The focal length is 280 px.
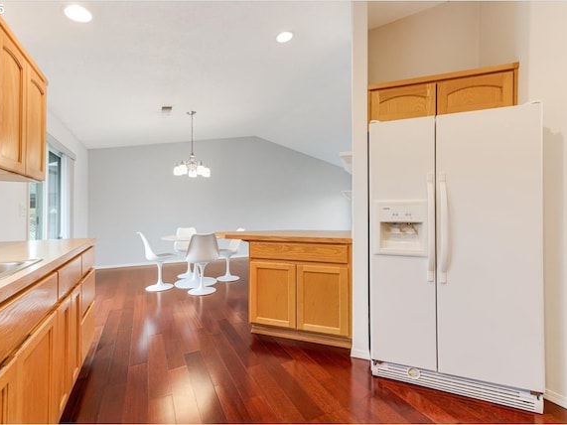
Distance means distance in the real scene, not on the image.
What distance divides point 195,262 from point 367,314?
99.0 inches

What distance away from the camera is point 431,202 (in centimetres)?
174

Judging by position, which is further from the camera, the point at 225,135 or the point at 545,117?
the point at 225,135

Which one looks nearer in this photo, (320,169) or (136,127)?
(136,127)

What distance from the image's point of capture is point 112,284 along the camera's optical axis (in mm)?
4138

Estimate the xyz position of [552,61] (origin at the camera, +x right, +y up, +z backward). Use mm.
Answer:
(1576, 889, -1686)

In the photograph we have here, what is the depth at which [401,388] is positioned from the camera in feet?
5.80

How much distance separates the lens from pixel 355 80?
2137 millimetres

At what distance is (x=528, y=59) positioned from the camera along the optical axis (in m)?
1.79

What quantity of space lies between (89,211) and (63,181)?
115cm

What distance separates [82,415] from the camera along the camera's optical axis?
1468 millimetres

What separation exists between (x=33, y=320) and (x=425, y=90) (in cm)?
251

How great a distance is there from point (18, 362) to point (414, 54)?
3081mm

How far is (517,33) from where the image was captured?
74.8 inches

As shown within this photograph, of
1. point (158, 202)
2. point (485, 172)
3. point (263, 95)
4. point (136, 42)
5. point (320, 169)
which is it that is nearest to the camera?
point (485, 172)

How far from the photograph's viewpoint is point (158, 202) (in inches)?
222

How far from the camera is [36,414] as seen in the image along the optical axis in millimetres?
1018

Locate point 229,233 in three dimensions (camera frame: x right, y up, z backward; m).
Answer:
(-0.49, -0.19, -2.55)

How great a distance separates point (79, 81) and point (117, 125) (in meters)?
1.54

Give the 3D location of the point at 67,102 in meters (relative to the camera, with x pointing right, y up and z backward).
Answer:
(-2.41, 1.22, -3.05)

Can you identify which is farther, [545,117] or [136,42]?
[136,42]

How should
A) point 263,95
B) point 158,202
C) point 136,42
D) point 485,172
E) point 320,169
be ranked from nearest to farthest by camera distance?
1. point 485,172
2. point 136,42
3. point 263,95
4. point 158,202
5. point 320,169

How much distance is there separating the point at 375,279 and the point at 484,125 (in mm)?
1121
